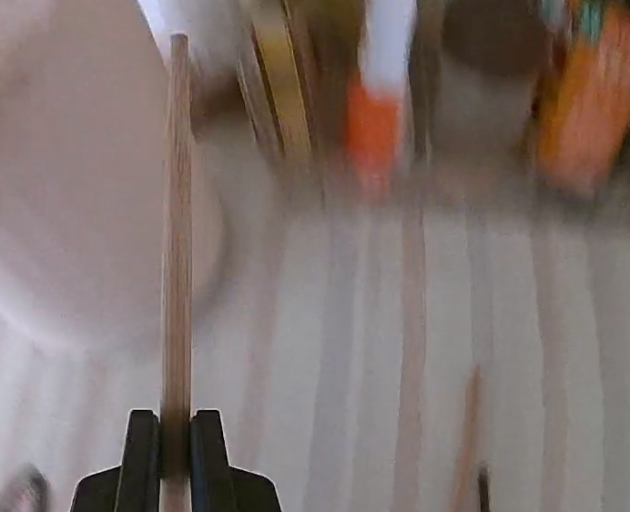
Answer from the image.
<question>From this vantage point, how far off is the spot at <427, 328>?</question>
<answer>The depth is 13 in.</answer>
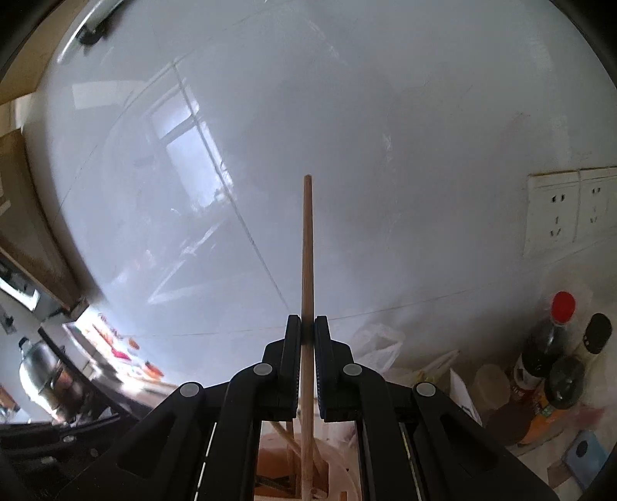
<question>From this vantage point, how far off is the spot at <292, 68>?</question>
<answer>The depth is 5 in.</answer>
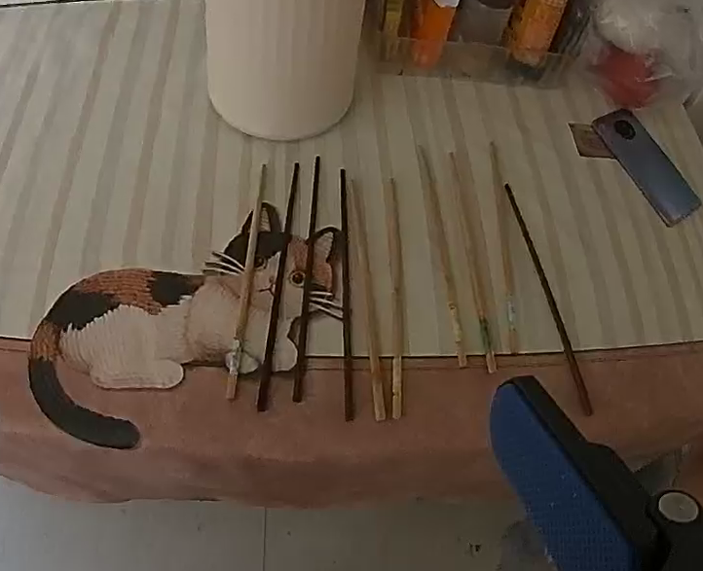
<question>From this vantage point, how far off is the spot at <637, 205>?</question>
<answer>The depth is 25 in.</answer>
